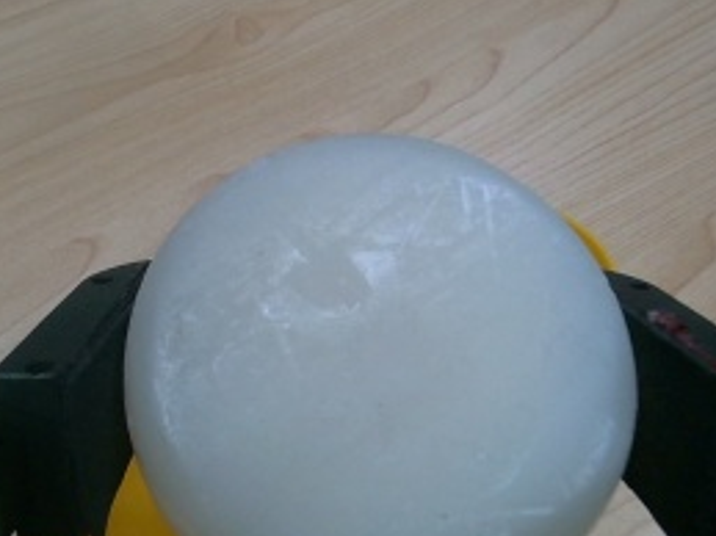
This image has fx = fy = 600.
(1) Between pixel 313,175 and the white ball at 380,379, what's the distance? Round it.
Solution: 1 inch
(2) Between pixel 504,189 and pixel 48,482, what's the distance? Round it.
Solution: 3 inches
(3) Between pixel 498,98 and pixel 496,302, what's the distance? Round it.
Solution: 7 inches
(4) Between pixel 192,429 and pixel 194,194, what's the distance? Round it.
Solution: 6 inches
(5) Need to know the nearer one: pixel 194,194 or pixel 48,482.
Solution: Pixel 48,482
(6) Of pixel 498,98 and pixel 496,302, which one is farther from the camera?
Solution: Pixel 498,98
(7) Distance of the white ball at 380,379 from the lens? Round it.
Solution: 3 inches
